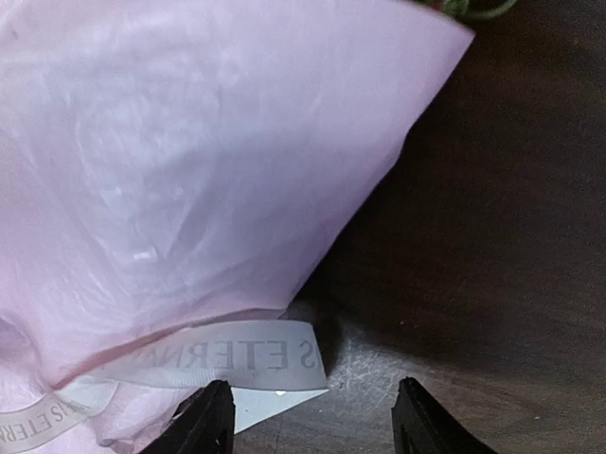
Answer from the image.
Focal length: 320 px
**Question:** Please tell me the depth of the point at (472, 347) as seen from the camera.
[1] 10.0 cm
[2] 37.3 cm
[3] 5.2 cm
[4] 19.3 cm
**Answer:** 1

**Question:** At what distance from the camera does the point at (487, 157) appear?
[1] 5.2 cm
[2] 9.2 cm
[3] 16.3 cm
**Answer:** 2

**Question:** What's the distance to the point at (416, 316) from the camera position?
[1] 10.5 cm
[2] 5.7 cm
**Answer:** 1

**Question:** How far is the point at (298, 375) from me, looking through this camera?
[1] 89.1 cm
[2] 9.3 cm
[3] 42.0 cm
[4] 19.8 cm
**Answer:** 2

